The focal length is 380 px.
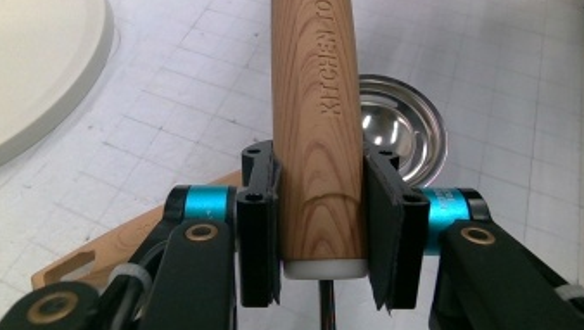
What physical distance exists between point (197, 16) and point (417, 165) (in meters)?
0.172

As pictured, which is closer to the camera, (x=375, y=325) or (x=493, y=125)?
(x=375, y=325)

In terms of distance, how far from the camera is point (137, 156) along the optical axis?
0.196m

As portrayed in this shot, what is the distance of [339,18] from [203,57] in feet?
0.528

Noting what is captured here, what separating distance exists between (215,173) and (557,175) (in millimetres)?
175

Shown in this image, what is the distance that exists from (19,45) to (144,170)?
0.119 meters

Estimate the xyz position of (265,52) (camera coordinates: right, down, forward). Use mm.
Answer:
(-17, -70, 232)

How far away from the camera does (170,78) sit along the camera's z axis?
222 mm

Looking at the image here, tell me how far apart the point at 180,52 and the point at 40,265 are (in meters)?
0.141

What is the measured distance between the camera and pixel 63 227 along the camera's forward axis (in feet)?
0.581

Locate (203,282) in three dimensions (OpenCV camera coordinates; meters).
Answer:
(-0.013, 0.017, 0.055)

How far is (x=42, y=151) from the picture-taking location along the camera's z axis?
197 mm

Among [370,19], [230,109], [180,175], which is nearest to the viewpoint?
[180,175]

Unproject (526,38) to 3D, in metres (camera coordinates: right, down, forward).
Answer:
(0.150, -0.081, 0.242)

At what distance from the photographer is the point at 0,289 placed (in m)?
0.163

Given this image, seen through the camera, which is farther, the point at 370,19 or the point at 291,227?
the point at 370,19

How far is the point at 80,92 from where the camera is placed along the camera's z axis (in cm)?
21.1

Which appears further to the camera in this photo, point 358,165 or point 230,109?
point 230,109

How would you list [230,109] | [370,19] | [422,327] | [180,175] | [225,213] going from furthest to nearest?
[370,19] → [230,109] → [180,175] → [422,327] → [225,213]

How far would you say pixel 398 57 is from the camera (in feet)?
0.762

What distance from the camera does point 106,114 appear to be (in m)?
0.208

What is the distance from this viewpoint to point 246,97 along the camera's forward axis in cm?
21.6
